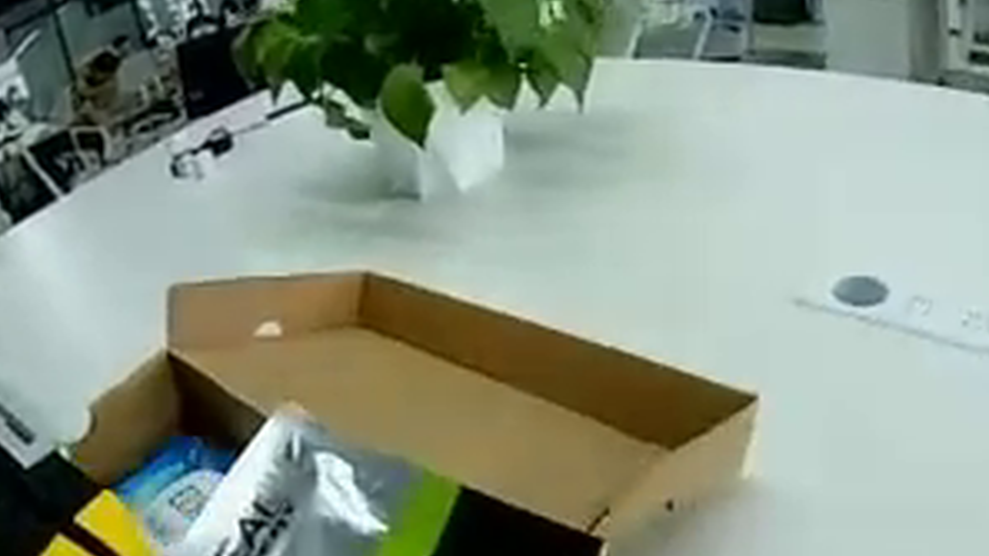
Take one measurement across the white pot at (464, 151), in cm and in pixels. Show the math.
Real size: about 14.2 cm
Opposite edges: (380, 167), (501, 119)
Size in pixels = sqrt((501 - 380)^2 + (167 - 119)^2) = 130 px
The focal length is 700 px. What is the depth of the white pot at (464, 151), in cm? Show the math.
Distance = focal length * real size / size in pixels = 700 * 14.2 / 130 = 76.5 cm
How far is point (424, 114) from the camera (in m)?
0.573
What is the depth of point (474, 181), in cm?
73.4
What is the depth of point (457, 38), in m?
0.602
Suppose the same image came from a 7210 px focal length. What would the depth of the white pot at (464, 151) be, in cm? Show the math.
Distance = focal length * real size / size in pixels = 7210 * 14.2 / 130 = 787.6 cm
